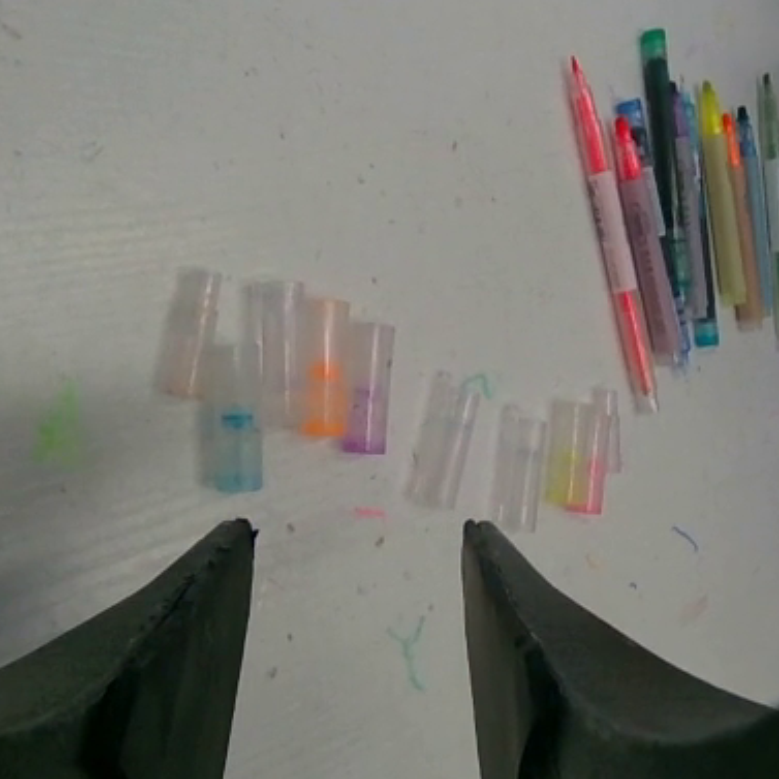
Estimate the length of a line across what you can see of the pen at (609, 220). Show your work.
True size ≈ 14.5 cm
Endpoints: (577, 60), (647, 410)
Size in pixels = √((647 - 577)² + (410 - 60)²) = 357 px
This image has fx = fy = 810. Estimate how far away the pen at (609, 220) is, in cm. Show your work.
Depth = focal length × true size / size in pixels = 810 × 14.5 / 357 = 32.9 cm
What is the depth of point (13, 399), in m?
0.179
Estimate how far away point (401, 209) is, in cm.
25.6
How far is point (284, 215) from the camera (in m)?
0.227
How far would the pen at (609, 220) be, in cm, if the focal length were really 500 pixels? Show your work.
Depth = focal length × true size / size in pixels = 500 × 14.5 / 357 = 20.3 cm
